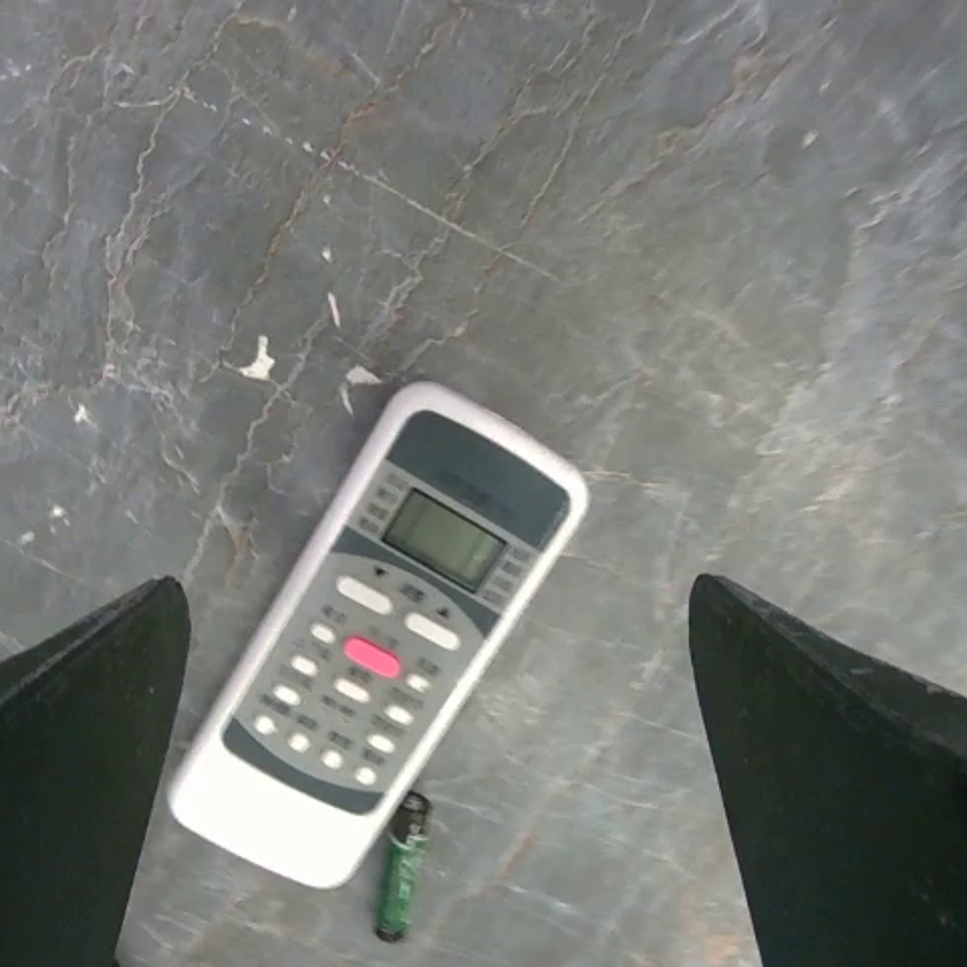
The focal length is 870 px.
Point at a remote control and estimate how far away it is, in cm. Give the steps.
Pixel: (385, 625)
Edges: (250, 864), (508, 422)
Size in pixels = sqrt((508 - 250)**2 + (864 - 422)**2) = 512 px
True size ~ 13.4 cm
Distance = focal length * true size / size in pixels = 870 * 13.4 / 512 = 22.8 cm
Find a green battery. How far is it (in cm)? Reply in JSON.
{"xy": [403, 867], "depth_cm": 24.3}
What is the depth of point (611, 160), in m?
0.21
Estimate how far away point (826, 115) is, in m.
0.21
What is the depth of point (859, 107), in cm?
20.6
